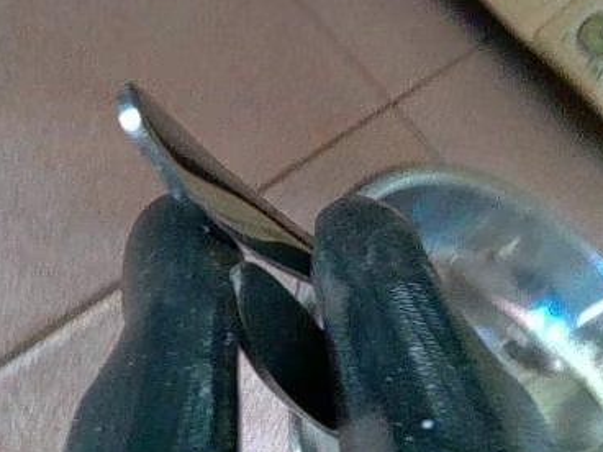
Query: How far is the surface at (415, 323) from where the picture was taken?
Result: 2.7 inches
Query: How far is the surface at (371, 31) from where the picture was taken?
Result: 10.7 inches
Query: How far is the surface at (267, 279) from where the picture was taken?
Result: 3.2 inches
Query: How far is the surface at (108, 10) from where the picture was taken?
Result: 7.3 inches
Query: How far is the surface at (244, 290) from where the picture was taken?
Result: 3.0 inches
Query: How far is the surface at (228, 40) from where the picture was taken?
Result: 8.4 inches
